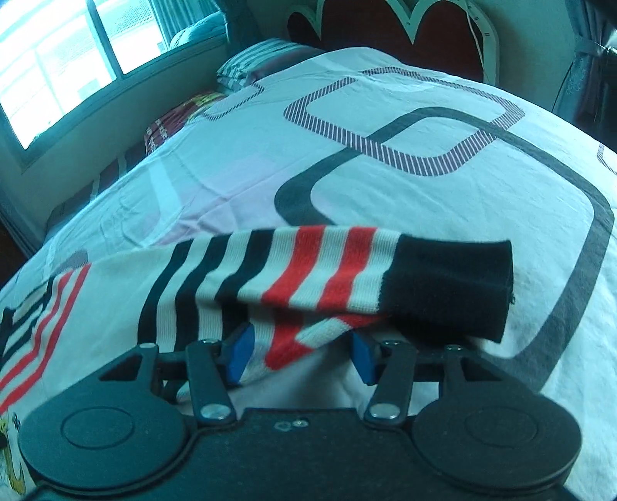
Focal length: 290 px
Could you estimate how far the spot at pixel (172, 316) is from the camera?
18.2 cm
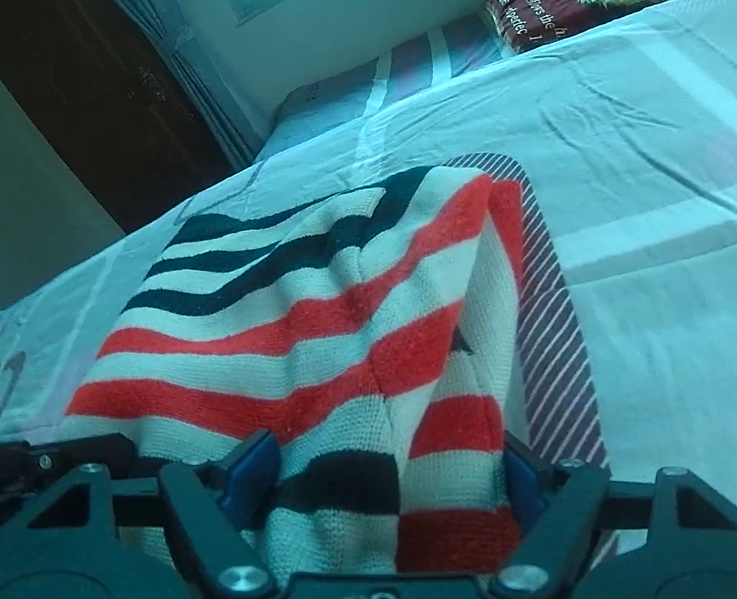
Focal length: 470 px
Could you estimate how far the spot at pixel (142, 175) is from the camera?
211.0 cm
